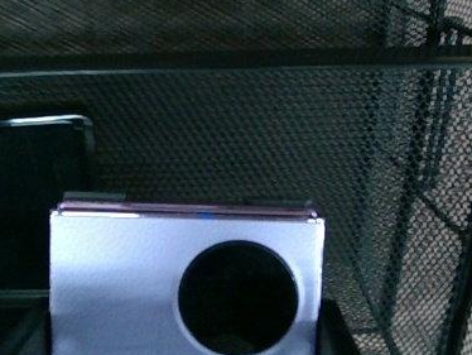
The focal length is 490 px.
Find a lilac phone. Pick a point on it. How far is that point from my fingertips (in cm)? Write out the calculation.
Where the fingertips would meet: pixel (190, 316), depth: about 16.4 cm
Lilac phone: pixel (186, 321), depth: about 13.6 cm
Ahead = object depth - fingertip depth = 13.6 - 16.4 = -2.8 cm
Right of the fingertips: about 0.1 cm
Down from the fingertips: about -0.9 cm
Distance = sqrt(ahead^2 + right^2 + down^2) = sqrt((-2.8)^2 + 0.1^2 + (-0.9)^2) = 2.9 cm
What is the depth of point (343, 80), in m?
0.304
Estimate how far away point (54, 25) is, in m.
0.281
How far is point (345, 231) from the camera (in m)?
0.347
